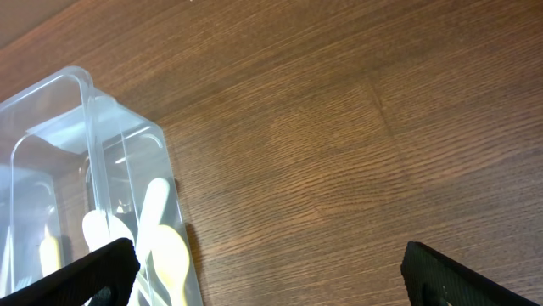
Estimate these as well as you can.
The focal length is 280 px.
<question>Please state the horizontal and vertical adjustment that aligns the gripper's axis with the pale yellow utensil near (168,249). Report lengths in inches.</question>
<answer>3.4 in left, 4.0 in down.</answer>
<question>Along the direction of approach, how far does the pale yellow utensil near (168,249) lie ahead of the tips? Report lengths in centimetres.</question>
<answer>~10.7 cm.</answer>
